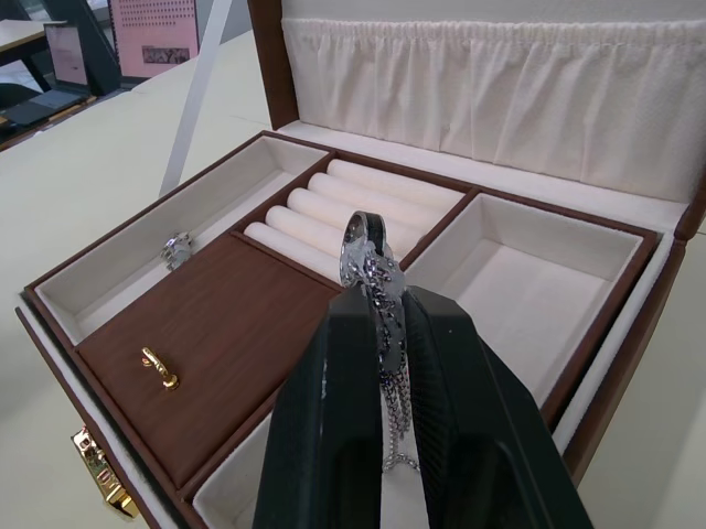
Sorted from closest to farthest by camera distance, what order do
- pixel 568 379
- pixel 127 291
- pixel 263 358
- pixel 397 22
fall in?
pixel 568 379 < pixel 263 358 < pixel 397 22 < pixel 127 291

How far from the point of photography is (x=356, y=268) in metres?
0.108

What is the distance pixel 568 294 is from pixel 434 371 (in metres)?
0.123

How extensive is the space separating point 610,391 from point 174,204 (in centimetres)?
21.7

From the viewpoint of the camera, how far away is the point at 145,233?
229 mm

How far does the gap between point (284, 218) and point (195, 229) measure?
7.8cm

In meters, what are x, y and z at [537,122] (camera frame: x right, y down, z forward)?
(0.076, -0.058, 0.175)

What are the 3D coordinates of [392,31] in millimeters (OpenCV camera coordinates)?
(19, -111, 202)

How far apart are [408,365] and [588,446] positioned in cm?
5.9

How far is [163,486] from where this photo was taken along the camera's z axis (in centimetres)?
11.4

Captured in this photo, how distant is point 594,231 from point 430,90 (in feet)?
0.323

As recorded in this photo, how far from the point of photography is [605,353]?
4.56 inches

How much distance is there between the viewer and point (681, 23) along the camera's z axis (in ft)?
0.432

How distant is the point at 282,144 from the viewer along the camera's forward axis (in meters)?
0.252

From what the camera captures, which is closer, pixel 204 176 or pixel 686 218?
pixel 686 218

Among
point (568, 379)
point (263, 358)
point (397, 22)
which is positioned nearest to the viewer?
point (568, 379)

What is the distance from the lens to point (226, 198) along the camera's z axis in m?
0.256

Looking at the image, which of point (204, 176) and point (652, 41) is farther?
point (204, 176)

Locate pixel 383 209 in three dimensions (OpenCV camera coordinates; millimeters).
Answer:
(14, -24, 186)

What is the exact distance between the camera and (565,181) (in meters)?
0.178

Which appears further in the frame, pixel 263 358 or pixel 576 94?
pixel 576 94

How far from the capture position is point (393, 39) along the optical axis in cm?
20.3

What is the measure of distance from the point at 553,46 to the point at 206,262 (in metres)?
0.160
